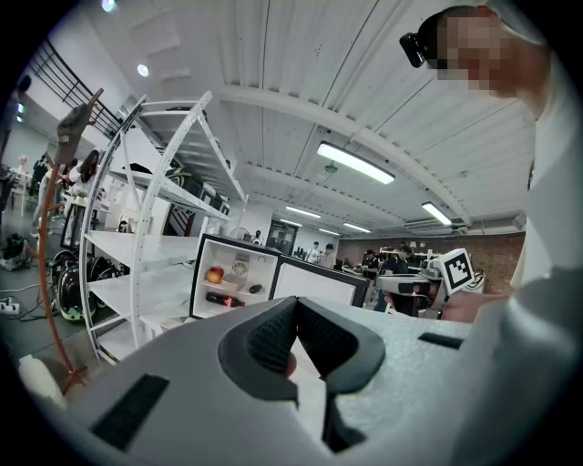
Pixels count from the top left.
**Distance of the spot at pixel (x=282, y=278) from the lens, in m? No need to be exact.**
Roughly 0.61 metres.

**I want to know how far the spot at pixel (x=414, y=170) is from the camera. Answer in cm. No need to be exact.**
Around 150 centimetres.

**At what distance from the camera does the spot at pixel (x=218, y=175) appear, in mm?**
I'd estimate 1367 millimetres.

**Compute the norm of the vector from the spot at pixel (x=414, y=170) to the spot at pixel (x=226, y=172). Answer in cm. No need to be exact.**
It comes to 242 centimetres.

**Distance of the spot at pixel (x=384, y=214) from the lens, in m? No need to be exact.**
Roughly 3.63 metres.

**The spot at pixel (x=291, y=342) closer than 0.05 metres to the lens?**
No.

